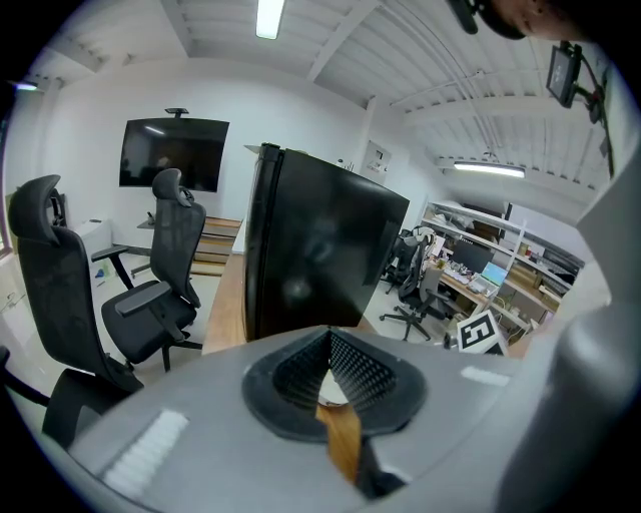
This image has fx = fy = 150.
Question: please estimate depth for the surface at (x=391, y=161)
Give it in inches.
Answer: Roughly 78.7 in.

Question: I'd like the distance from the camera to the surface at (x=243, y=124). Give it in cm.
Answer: Estimated at 127.9 cm.

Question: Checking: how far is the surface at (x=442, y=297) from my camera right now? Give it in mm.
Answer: Roughly 1208 mm from the viewpoint.

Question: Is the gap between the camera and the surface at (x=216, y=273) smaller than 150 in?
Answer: Yes.

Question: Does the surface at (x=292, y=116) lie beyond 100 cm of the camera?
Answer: Yes.

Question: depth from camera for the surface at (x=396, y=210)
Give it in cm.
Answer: It's about 35.8 cm away.

